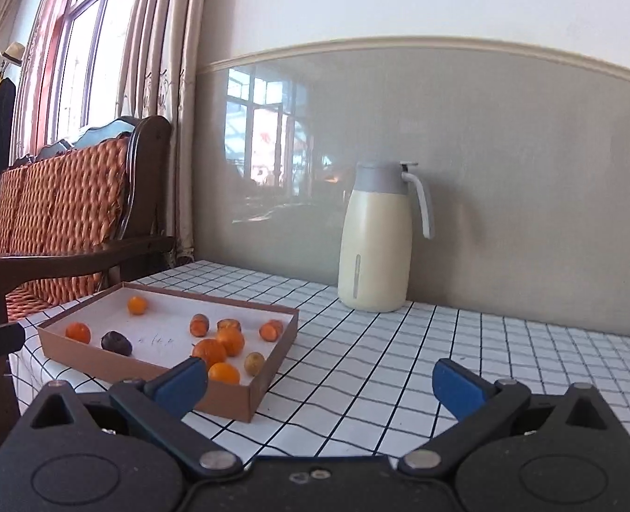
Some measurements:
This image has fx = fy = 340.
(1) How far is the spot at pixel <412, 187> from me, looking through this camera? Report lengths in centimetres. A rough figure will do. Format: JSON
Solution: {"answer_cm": 64}
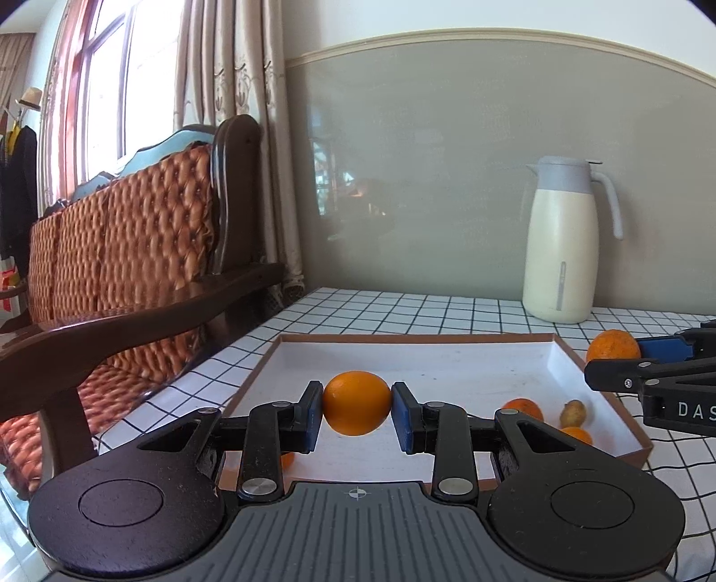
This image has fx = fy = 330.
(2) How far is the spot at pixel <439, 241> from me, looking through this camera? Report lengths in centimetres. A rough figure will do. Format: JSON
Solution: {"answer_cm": 66}
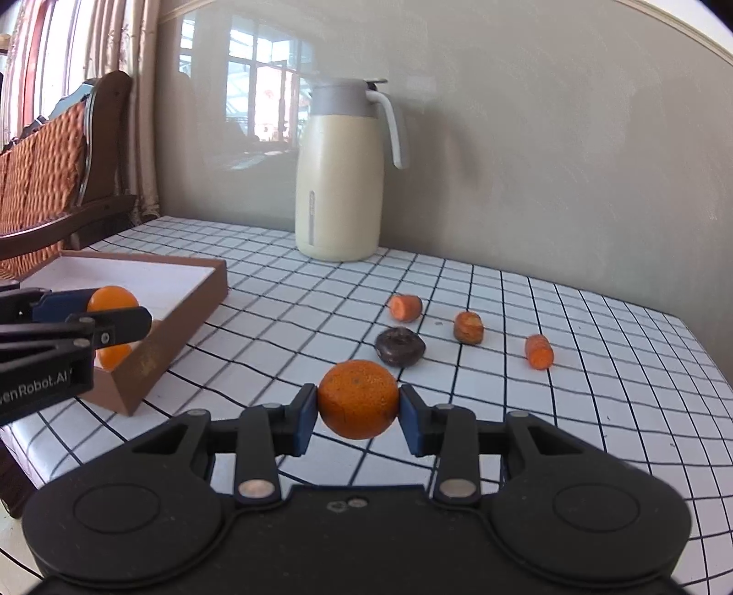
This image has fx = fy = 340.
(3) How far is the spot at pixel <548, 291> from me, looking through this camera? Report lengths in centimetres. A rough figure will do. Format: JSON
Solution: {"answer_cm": 47}
